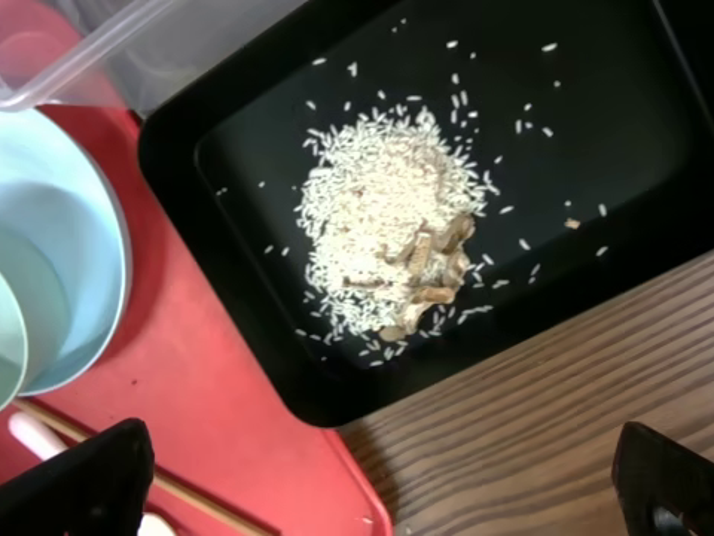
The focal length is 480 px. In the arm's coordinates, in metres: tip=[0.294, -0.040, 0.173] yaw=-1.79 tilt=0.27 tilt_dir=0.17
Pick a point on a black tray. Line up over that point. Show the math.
Black tray: at (679, 148)
Spot straight below the gripper: (415, 275)
Gap right in the picture ≈ 0.130 m
Gap up in the picture ≈ 0.068 m
Picture right, in the arm's axes = (cos(yaw), sin(yaw)) = (cos(-1.79), sin(-1.79)) = (-0.217, -0.976)
Picture up, in the arm's axes = (-sin(yaw), cos(yaw)) = (0.976, -0.217)
Move = gap right · picture right + gap up · picture up = 0.130 · (-0.217, -0.976) + 0.068 · (0.976, -0.217) = (0.038, -0.142) m
New position = tip + move = (0.294, -0.040) + (0.038, -0.142) = (0.332, -0.182) m
Length of the move = √(0.038² + (-0.142)²) = 0.147 m
Lined up before moving (within 0.02 m)? 0.147 ≥ 0.02, so no
